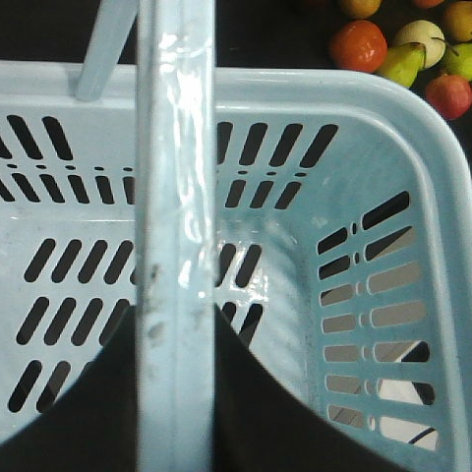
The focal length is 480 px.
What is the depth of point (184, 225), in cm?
8.7
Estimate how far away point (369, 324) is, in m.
0.249
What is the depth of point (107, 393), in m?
0.074
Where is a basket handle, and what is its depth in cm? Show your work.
Pixel: (116, 29)
Edges: (89, 44), (120, 53)
Span in the image = √((120 − 89)² + (53 − 44)²) = 32 px
Real span ≈ 1.2 cm
Depth = focal length × real span ÷ span in the image = 480 × 1.2 ÷ 32 = 18.0 cm
